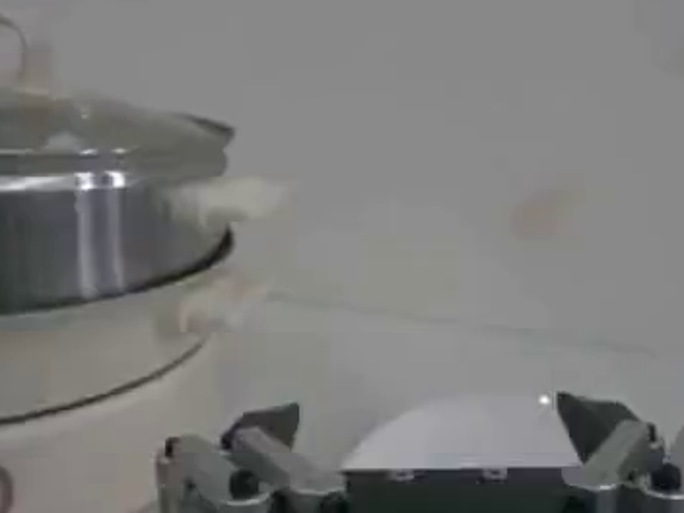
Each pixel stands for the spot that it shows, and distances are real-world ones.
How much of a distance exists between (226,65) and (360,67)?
6.11 inches

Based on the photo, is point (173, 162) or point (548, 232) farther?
point (548, 232)

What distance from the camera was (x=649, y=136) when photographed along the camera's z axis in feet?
2.013

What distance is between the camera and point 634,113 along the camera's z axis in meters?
0.611

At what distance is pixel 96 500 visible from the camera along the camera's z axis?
0.360 meters

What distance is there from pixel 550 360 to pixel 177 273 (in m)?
0.421

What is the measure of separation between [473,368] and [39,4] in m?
0.618

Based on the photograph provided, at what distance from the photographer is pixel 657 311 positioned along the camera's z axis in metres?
0.661

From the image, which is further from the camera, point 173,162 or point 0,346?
point 173,162

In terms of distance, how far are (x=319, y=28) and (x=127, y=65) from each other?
23.5 cm

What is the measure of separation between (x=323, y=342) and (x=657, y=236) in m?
0.367

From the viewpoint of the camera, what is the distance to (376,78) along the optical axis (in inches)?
25.94

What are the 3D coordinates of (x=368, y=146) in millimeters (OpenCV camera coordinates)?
(30, -117, 682)

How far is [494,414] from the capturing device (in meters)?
0.490

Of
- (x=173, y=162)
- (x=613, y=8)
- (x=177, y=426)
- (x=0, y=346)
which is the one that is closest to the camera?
(x=0, y=346)

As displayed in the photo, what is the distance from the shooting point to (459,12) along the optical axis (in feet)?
2.036

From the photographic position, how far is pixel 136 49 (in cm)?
73.5

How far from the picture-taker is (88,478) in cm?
35.2

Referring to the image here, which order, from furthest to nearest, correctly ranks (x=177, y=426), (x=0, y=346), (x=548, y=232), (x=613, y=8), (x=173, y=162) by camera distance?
(x=548, y=232) → (x=613, y=8) → (x=177, y=426) → (x=173, y=162) → (x=0, y=346)

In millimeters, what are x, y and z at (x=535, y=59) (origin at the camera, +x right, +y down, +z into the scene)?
(194, -197, 617)

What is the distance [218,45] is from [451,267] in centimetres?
35.3

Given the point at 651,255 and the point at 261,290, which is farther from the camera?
the point at 651,255

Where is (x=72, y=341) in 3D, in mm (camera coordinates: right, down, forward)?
(-130, 41, 320)
